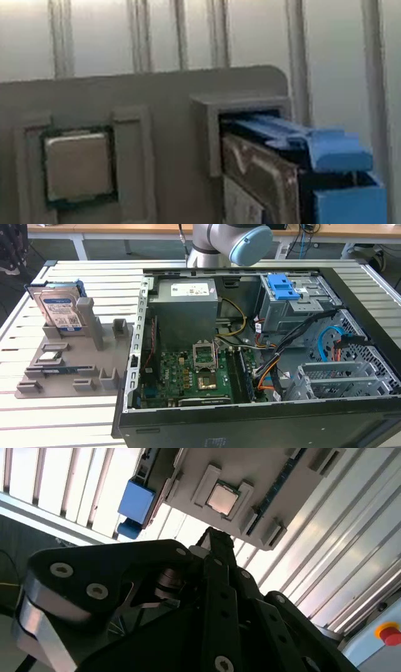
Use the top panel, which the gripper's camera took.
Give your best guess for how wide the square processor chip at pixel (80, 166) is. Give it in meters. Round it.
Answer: Around 0.03 m.
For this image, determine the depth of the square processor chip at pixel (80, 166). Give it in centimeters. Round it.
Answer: Around 34 cm.
